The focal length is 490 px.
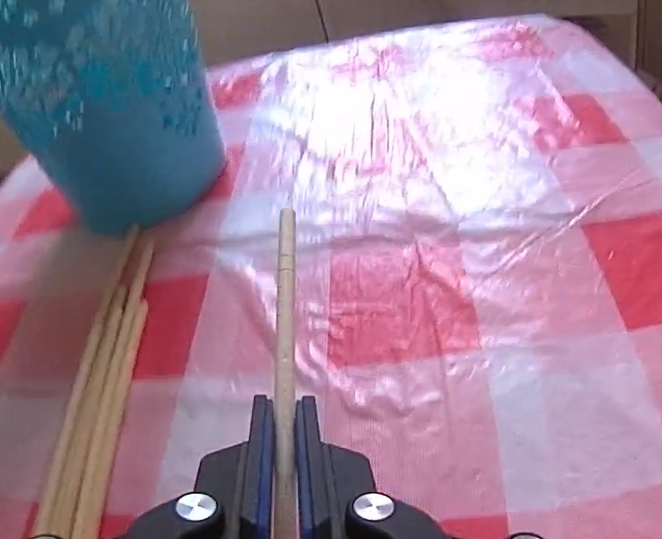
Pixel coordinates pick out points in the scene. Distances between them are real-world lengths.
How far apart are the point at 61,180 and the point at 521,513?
25.6 cm

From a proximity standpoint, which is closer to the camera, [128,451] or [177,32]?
[128,451]

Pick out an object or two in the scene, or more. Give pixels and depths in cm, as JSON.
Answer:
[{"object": "table", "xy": [521, 318], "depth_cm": 16.7}]

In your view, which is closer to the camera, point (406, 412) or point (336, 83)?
point (406, 412)

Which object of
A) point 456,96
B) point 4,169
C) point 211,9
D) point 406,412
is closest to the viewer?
point 406,412

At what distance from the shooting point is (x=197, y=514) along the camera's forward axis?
7.0 cm

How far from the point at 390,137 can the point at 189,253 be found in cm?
12.7

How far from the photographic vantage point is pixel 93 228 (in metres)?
0.26

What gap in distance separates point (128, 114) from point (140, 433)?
148 millimetres

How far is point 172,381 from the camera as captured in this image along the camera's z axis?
179 millimetres

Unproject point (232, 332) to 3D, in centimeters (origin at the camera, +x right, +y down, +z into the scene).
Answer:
(-3.9, 2.5, 19.2)

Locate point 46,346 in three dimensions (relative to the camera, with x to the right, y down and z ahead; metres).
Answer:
(-0.138, 0.036, 0.206)

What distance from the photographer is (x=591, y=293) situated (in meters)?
0.17

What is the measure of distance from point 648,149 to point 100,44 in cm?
27.5

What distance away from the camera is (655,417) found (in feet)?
0.41

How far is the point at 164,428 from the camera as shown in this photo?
0.16 meters

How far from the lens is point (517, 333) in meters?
0.16

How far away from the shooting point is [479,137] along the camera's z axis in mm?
252
